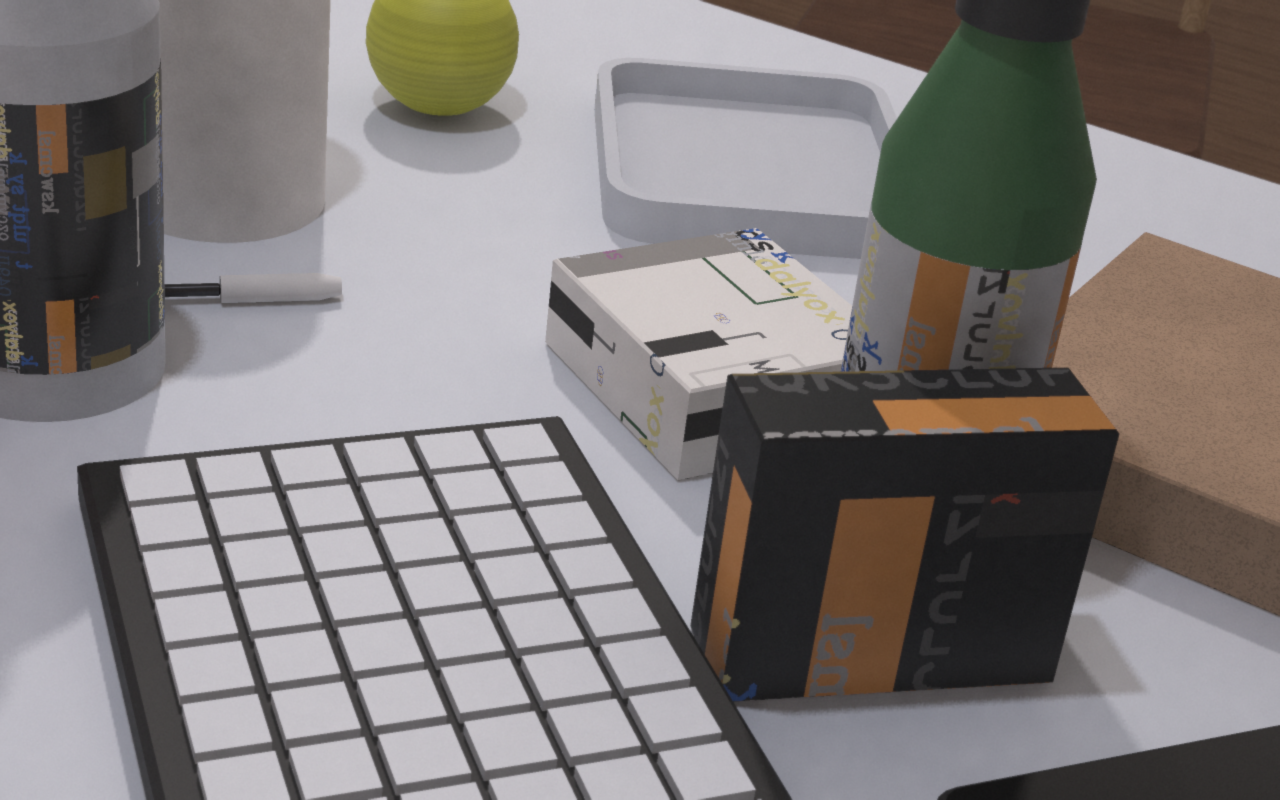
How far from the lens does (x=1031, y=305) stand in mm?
480

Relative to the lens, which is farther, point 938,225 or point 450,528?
point 450,528

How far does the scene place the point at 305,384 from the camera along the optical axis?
581 millimetres

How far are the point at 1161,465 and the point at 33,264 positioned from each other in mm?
303

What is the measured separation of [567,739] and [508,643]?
3.8cm

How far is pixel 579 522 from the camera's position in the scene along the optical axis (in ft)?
1.656

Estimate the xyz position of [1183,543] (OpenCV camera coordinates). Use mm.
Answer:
(145, 38, 539)

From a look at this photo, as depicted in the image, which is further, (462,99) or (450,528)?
(462,99)

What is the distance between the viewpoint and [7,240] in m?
0.521

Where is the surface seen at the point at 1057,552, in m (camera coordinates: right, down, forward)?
(0.098, 0.036, 0.474)

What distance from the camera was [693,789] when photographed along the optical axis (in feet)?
1.391

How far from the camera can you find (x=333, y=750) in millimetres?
423

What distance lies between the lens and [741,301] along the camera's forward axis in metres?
0.590

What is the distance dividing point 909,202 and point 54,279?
0.224 meters

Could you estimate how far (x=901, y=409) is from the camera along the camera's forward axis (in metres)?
0.456

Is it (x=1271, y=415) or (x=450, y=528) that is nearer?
(x=450, y=528)

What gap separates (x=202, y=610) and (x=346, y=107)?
1.103 ft
